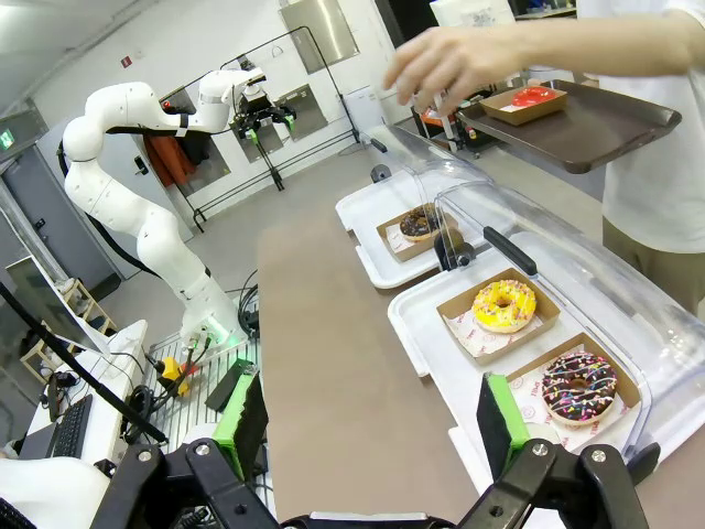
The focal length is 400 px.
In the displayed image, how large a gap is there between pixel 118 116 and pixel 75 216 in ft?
11.636

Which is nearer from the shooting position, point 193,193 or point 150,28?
point 150,28

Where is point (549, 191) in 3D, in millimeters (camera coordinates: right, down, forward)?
(1243, -523, 2303)

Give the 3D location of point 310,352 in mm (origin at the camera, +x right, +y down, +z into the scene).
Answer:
(-77, 139, 699)

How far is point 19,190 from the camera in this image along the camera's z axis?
122.92 inches

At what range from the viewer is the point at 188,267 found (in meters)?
0.970

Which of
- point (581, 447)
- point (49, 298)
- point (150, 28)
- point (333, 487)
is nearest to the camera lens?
point (581, 447)

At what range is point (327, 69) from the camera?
12.140 feet

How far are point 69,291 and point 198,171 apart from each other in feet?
6.320

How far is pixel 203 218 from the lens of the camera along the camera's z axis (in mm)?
4120

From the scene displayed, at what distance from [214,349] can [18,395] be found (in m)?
2.074

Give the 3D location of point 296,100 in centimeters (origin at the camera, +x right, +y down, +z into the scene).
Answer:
(-58.5, -177.9, 384.0)

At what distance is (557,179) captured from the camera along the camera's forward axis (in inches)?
93.31

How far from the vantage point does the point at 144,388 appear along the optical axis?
97.1cm

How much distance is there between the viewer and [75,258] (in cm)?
365.9

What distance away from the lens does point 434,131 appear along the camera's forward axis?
3696mm

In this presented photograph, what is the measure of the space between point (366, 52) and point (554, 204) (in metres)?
2.682

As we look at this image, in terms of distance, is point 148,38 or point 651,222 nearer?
point 651,222

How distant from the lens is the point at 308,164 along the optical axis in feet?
13.732

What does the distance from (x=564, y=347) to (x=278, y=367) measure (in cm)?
47.8

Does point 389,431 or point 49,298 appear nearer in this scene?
point 389,431

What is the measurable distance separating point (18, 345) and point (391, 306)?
285.0 centimetres

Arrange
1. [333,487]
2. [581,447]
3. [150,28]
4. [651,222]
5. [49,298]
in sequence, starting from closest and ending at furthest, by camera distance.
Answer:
[581,447] < [333,487] < [651,222] < [49,298] < [150,28]
